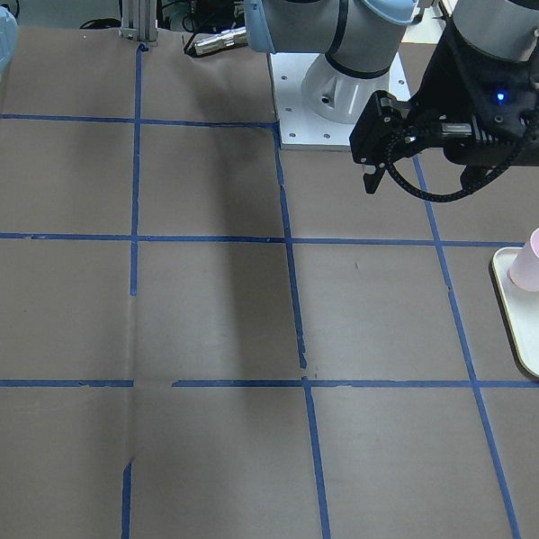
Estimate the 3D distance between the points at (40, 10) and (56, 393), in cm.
187.3
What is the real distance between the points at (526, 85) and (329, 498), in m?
0.55
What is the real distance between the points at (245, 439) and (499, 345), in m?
0.40
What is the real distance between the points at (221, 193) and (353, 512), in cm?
52.2
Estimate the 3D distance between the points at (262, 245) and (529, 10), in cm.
60.9
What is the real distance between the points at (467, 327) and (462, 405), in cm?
12.3
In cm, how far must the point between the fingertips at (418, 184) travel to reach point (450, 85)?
13.9
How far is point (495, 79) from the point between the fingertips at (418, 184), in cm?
16.0
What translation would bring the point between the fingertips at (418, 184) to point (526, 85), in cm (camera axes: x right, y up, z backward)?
0.8, 3.7, 16.7
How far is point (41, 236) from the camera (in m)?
0.96
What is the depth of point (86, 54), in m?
1.17
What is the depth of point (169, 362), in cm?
87.1
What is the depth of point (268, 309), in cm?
92.1
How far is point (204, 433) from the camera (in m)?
0.82
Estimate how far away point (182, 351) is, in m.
0.88
